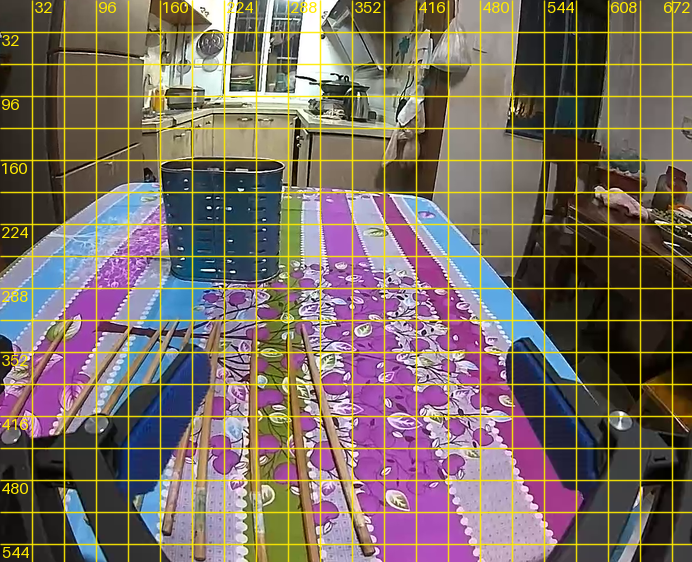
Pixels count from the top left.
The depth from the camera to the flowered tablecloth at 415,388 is 31.2 cm.
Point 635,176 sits 146.2 cm from the camera.
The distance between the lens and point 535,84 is 150.4 cm.
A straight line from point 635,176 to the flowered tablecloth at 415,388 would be 205.5 cm long.
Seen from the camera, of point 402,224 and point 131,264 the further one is point 402,224.
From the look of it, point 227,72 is 298.3 cm from the camera.
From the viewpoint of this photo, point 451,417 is 28.2 cm away.
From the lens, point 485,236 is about 182.7 cm away.
